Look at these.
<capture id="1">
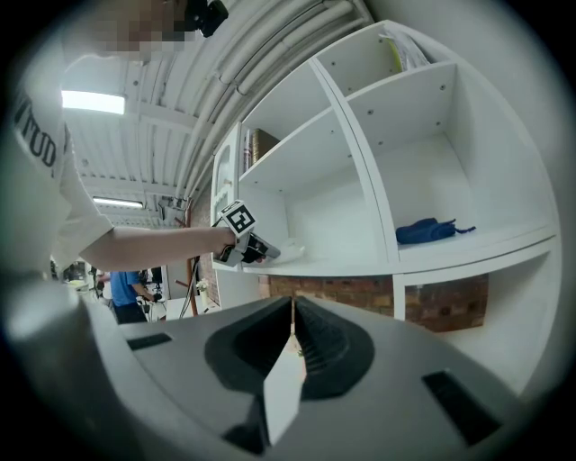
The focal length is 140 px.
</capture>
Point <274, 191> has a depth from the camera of 23.1 in.
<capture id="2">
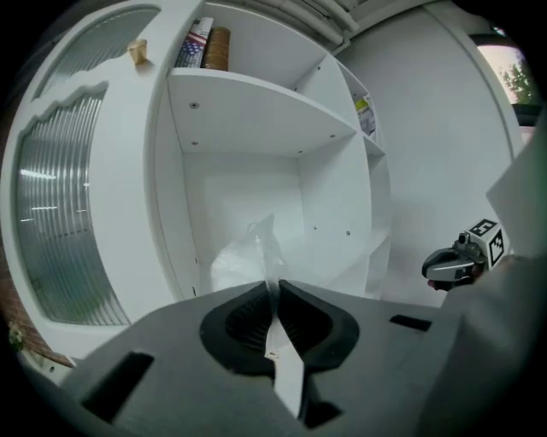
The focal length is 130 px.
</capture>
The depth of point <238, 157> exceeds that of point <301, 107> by 6.8 in.
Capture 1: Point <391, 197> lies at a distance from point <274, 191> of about 17.5 in.
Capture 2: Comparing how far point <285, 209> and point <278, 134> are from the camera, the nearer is point <278, 134>.
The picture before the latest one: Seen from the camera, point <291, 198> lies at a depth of 24.0 in.
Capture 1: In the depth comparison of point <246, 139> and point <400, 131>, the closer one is point <400, 131>.
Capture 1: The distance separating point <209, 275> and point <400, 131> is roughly 88.0 in.
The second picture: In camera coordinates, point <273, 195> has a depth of 16.4 in.
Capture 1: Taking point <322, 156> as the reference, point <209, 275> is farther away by 51.8 in.
